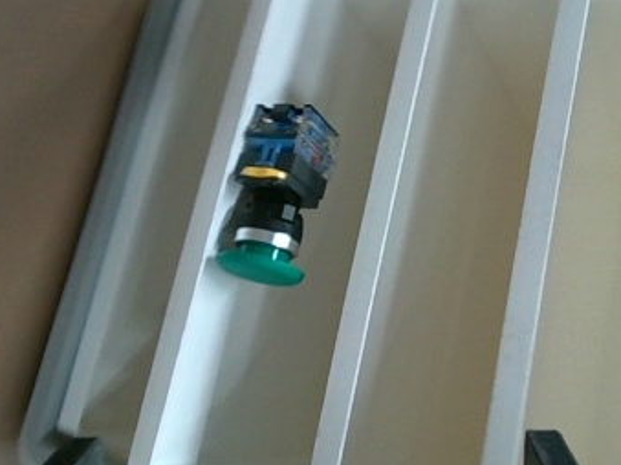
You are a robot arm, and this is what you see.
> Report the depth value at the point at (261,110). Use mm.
Depth: 324 mm.
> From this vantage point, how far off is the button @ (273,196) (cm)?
32 cm.
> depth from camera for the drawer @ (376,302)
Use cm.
30 cm.
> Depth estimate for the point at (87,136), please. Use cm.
36 cm from the camera.
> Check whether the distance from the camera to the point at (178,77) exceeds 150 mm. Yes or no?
Yes
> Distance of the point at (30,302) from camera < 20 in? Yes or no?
Yes
